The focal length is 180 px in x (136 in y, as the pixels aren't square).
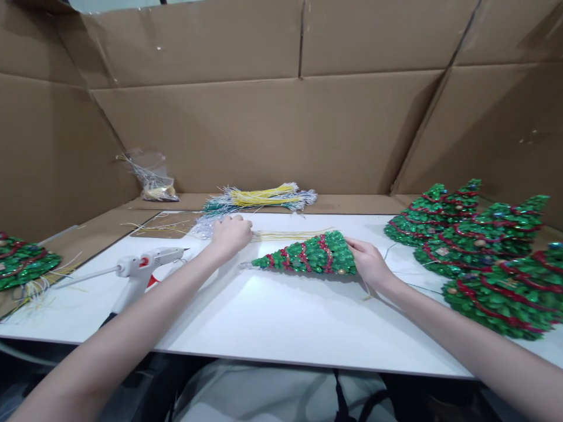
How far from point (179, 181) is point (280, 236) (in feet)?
1.72

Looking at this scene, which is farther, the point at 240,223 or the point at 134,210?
the point at 134,210

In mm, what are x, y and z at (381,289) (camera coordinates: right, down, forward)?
(137, 143, 264)

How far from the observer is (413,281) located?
0.32 metres

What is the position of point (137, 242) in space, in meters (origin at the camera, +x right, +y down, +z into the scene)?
(-0.349, 0.101, 0.420)

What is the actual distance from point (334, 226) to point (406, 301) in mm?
265

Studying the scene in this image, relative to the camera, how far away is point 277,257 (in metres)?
0.33

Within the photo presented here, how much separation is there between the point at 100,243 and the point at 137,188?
1.199 ft

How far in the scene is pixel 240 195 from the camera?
0.56m

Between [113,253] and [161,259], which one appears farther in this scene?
[113,253]

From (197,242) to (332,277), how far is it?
1.027ft

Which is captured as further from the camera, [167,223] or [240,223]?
[167,223]

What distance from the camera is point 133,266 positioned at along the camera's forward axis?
0.24 meters

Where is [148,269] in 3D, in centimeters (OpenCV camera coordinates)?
(-20.6, 12.0, 27.2)

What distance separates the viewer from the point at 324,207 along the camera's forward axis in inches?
23.48

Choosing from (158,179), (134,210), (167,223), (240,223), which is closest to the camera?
(240,223)

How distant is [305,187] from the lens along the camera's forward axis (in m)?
0.68

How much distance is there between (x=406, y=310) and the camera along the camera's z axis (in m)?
0.25

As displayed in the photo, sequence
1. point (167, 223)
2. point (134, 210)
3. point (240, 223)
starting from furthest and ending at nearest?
1. point (134, 210)
2. point (167, 223)
3. point (240, 223)

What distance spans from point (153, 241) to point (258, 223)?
263 millimetres

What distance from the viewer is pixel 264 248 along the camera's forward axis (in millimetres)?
405

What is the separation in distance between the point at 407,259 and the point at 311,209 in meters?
0.29

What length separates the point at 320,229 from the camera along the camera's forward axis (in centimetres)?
47.4
